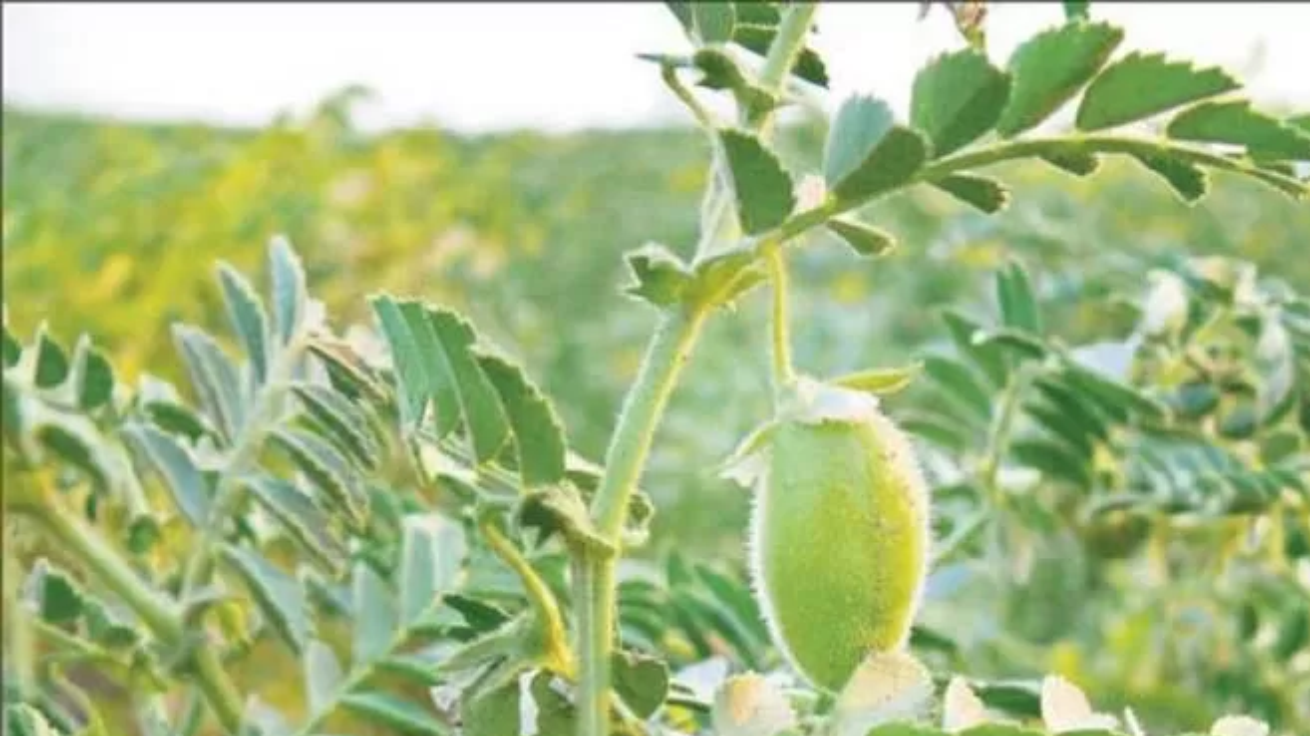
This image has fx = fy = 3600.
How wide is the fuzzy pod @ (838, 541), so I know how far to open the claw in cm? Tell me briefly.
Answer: Maybe 1.4 cm.
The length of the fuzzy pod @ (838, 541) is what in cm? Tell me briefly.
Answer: It's about 2.2 cm long.
